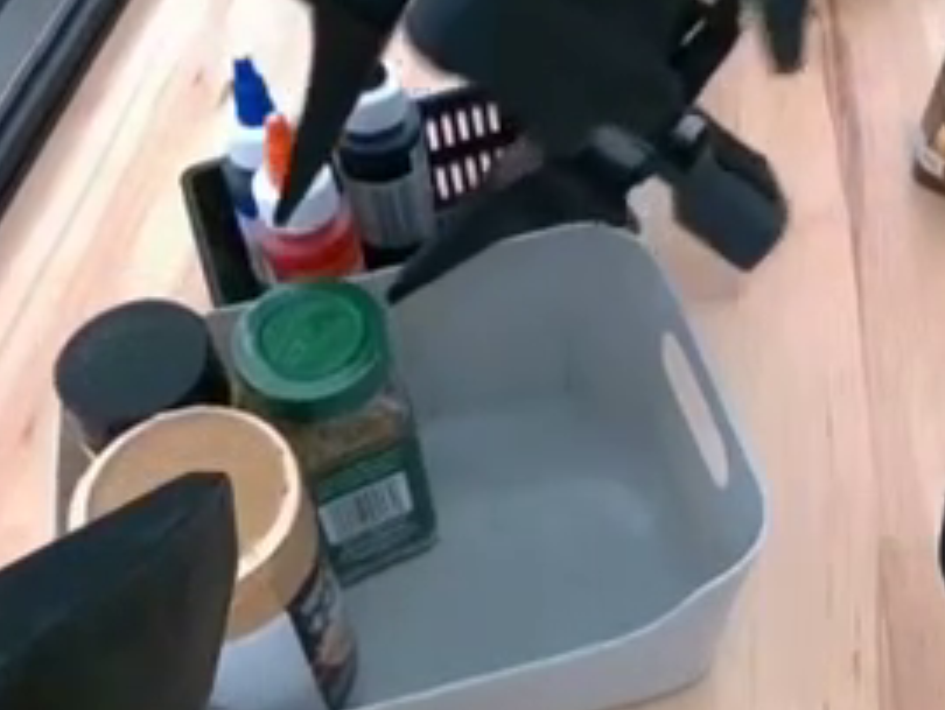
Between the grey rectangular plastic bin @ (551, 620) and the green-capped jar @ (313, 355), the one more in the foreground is the green-capped jar.
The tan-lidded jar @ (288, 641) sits 29.9 centimetres from the camera.
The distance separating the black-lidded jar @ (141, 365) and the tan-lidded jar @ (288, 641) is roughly 8.4 centimetres.
